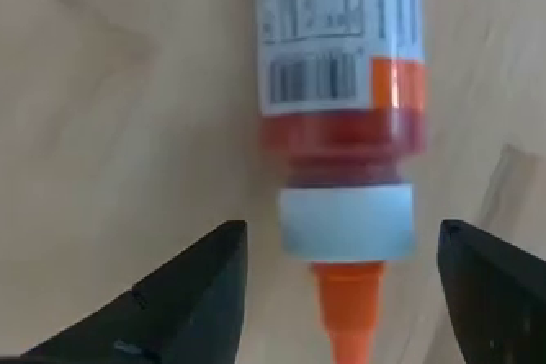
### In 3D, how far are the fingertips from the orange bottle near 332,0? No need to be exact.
5 cm

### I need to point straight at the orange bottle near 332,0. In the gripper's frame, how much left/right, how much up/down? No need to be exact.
left: 1 cm, then up: 5 cm

